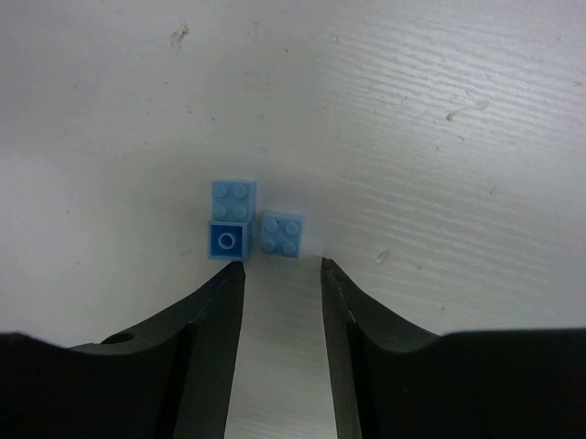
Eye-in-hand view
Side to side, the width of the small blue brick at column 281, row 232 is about 0.6 inches.
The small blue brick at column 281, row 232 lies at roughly 5.6 inches from the camera.
